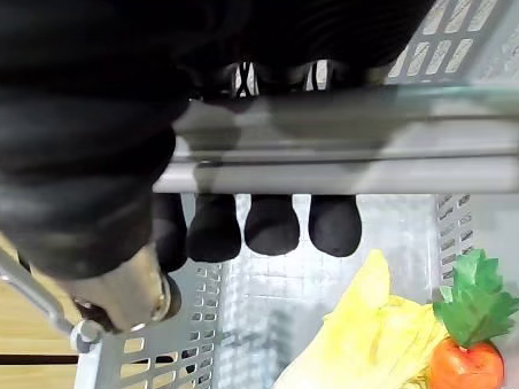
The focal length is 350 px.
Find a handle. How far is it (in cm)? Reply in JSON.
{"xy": [405, 135], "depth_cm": 8.1}
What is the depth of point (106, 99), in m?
0.047
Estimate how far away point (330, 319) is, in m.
0.285
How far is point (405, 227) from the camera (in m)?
0.330
